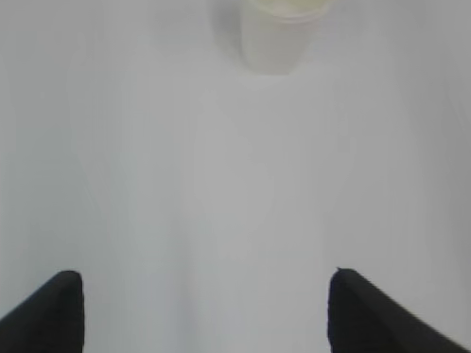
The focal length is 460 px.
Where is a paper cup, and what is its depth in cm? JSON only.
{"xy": [282, 20], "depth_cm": 32.9}
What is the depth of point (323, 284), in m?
0.34
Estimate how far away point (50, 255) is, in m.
0.35
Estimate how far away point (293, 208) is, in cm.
36.4
